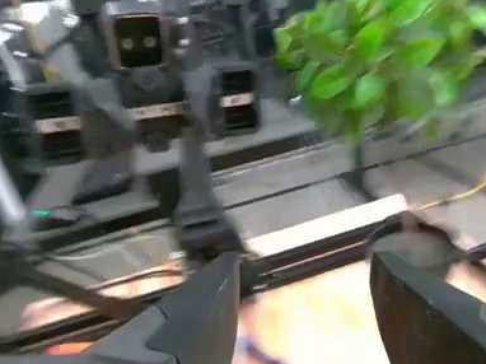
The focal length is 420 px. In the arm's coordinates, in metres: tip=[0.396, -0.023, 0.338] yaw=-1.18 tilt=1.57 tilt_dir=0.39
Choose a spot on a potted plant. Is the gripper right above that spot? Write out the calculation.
Potted plant: pixel (381, 56)
Where the gripper would land: below the picture
Error right in the picture: about 0.096 m
Error up in the picture: about 0.301 m
Picture right, in the arm's axes = (cos(yaw), sin(yaw)) = (cos(-1.18), sin(-1.18)) = (0.381, -0.925)
Picture up, in the arm's axes = (-sin(yaw), cos(yaw)) = (0.925, 0.381)
Move = error right * picture right + error up * picture up = 0.096 * (0.381, -0.925) + 0.301 * (0.925, 0.381) = (0.315, 0.026) m
Target = tip + move = (0.396, -0.023) + (0.315, 0.026) = (0.711, 0.003) m
Length of the move = sqrt(0.315^2 + 0.026^2) = 0.316 m
Lined up (within 0.02 m)? 0.316 >= 0.02, so no
